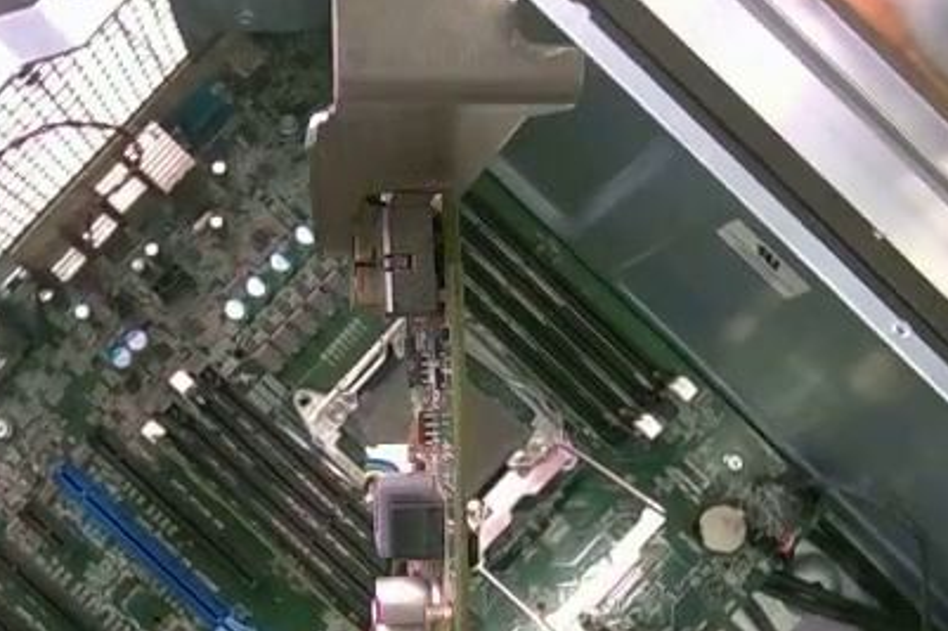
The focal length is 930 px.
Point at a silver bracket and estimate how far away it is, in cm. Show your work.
Position in the image: (438, 76)
Opposite edges: (334, 92), (578, 92)
Apparent size = 578 − 334 = 244 px
Real size ≈ 2.6 cm
Depth = focal length × real size / apparent size = 930 × 2.6 / 244 = 9.9 cm
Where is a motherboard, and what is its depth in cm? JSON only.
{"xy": [102, 592], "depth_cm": 37.9}
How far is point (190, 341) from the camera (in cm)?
37.9
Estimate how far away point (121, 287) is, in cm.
37.6
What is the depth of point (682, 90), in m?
0.232
